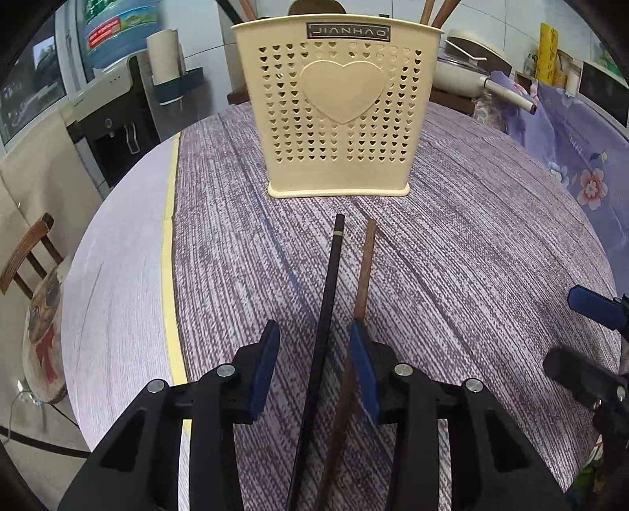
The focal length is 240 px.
Prompt: Estimate depth: the holder at (337, 105).
Response: Approx. 14.0 cm.

Prompt: Distance of the spot at (318, 280) relative to the holder at (337, 105)?
Response: Approx. 12.2 cm.

Prompt: What is the distance between the camera and the spot at (320, 453)?
Response: Approx. 9.3 cm.

Prompt: Determine the distance from the spot at (320, 453) to the spot at (513, 318).
Response: Approx. 15.3 cm.

Prompt: I wonder if the spot at (318, 280) is further away from the camera than the spot at (432, 415).
Response: Yep.

Prompt: When you look at this picture and think about how far things are from the camera, which would you say is nearer, the spot at (389, 241) or the spot at (393, 292)?
Response: The spot at (393, 292).

Prompt: Estimate the camera's range to the spot at (513, 318).
Response: Approx. 12.6 cm.

Prompt: Give me the range from the camera to the spot at (285, 178).
Response: Approx. 19.6 cm.

